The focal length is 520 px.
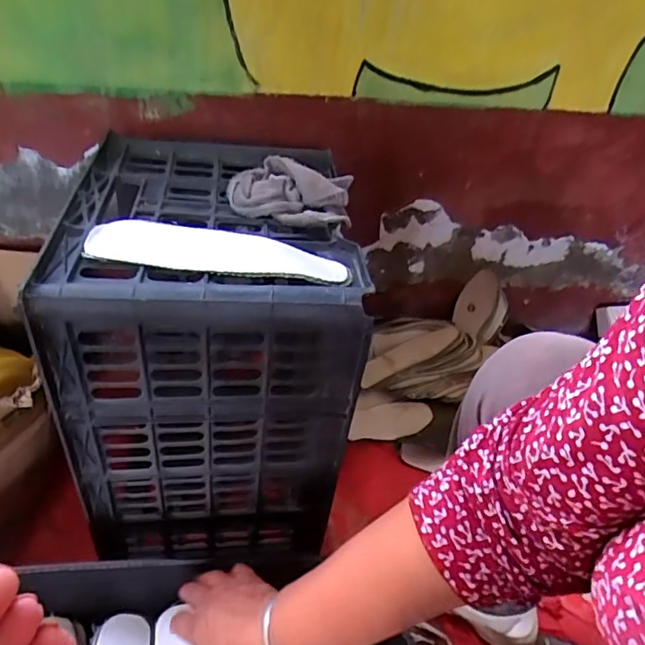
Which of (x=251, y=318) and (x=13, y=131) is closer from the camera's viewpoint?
(x=251, y=318)

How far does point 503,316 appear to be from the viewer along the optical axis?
42.18 inches

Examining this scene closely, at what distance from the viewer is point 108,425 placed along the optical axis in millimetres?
481

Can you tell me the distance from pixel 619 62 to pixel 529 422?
2.495ft

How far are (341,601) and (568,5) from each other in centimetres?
81.7

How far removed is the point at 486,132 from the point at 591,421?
0.681 metres

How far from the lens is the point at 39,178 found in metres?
0.748

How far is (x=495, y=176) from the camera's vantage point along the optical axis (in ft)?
2.923

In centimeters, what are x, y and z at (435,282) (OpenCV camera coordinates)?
(22.7, -8.0, 103.7)

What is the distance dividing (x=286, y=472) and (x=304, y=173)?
324 mm

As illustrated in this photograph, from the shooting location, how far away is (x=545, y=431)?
0.289m

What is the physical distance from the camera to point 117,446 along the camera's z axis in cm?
51.2

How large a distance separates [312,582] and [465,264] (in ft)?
2.439

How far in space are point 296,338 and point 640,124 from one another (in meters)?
0.816

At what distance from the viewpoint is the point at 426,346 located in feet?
3.240

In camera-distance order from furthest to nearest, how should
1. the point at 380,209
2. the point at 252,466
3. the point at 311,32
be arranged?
the point at 380,209, the point at 311,32, the point at 252,466

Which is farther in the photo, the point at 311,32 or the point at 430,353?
the point at 430,353

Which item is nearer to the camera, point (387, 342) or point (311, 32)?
point (311, 32)

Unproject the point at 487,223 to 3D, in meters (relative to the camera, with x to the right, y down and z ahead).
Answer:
(0.306, -0.184, 0.961)

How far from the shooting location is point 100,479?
53.1cm

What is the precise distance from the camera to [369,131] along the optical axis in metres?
0.786

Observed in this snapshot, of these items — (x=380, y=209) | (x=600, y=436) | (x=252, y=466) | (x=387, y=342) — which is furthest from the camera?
(x=387, y=342)

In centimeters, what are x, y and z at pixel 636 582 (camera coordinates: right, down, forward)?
(14.0, 11.6, 23.1)
